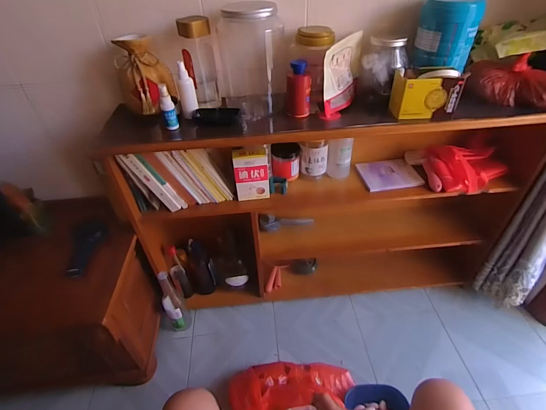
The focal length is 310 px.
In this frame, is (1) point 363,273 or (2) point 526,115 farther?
(1) point 363,273

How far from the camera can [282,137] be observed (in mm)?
778

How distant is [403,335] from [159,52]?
1.182m

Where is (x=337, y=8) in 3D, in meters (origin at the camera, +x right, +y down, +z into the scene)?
(0.160, -0.486, 0.772)

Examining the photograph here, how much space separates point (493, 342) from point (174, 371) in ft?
3.564

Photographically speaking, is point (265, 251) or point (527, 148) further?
point (265, 251)

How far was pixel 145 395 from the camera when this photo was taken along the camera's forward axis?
100.6 centimetres

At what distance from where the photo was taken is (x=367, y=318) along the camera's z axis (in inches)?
46.06

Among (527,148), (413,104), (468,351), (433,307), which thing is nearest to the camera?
(413,104)

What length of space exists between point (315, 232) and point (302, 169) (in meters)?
0.314

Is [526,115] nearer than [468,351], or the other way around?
[526,115]

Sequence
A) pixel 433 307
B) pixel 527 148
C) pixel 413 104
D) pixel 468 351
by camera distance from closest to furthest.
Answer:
1. pixel 413 104
2. pixel 527 148
3. pixel 468 351
4. pixel 433 307

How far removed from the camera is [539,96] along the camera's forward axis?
719 mm

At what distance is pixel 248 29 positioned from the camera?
0.726 metres

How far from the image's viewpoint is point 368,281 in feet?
4.073

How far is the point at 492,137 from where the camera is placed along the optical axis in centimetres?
91.6

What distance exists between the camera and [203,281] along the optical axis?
46.26 inches

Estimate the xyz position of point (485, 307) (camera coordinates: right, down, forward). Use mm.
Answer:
(771, 375, 1137)

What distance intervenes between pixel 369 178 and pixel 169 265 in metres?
0.759

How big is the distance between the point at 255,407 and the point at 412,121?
2.826 feet

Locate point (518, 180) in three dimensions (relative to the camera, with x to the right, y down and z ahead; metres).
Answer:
(0.714, -0.070, 0.910)

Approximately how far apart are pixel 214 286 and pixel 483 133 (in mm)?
1034

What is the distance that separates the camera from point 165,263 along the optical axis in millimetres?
1103
